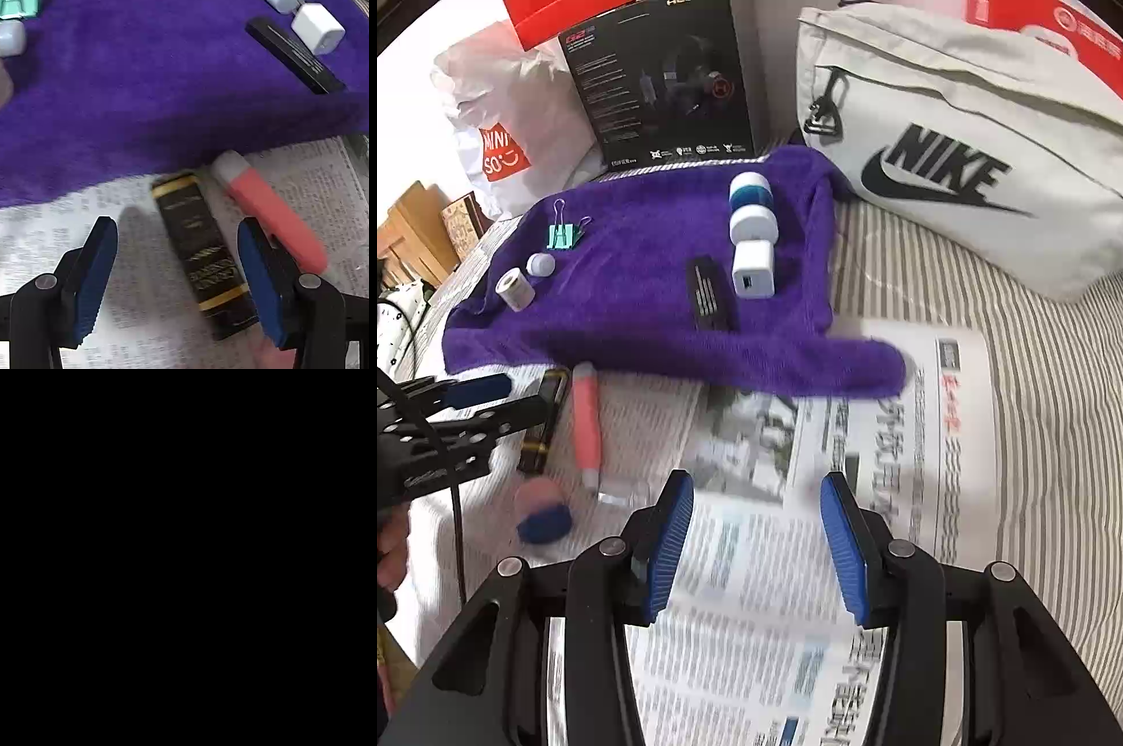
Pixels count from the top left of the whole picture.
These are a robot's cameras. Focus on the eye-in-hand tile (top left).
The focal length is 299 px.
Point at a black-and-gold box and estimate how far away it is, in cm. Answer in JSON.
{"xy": [204, 248], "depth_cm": 12.4}
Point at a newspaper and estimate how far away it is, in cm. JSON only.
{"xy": [36, 248], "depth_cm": 12.3}
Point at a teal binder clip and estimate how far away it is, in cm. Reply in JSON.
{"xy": [12, 0], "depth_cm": 17.4}
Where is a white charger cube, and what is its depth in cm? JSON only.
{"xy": [318, 34], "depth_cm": 18.3}
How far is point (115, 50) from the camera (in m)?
0.175
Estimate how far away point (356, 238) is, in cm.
14.2
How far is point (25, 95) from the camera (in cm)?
15.4
